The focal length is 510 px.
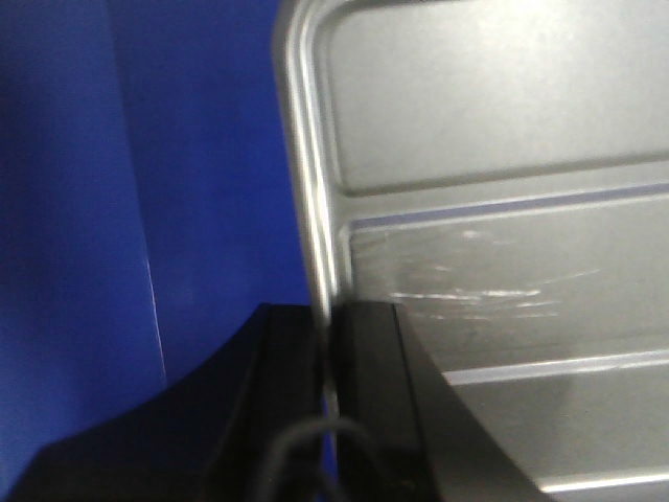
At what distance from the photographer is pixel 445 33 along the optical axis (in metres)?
0.107

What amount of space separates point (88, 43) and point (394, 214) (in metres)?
0.232

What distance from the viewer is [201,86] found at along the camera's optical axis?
28.0cm

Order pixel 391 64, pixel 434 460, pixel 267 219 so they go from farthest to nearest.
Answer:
pixel 267 219
pixel 391 64
pixel 434 460

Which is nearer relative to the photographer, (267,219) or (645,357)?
(645,357)

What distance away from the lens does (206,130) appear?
279 mm

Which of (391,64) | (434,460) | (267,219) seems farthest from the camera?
(267,219)

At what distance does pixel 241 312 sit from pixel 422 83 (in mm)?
197

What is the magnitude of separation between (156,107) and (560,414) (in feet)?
0.786

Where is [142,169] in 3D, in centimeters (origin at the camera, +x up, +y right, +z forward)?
(3.1, -9.7, 27.9)

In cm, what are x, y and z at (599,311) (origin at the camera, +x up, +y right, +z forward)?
(-2.0, 6.7, 12.6)

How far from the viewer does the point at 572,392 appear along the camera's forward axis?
0.128m

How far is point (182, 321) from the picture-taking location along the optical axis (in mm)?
277

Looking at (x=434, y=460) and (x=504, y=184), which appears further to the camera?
(x=504, y=184)

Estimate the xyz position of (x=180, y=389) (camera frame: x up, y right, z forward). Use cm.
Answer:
(-2.4, -2.1, 7.6)

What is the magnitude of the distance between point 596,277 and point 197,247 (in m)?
0.203

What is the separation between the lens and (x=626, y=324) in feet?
0.412

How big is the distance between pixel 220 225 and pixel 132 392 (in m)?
0.096

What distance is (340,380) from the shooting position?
99 millimetres

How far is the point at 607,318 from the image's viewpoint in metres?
0.125

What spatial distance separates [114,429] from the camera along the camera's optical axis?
62 millimetres

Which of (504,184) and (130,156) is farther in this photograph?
(130,156)

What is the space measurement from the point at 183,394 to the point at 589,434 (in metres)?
0.106
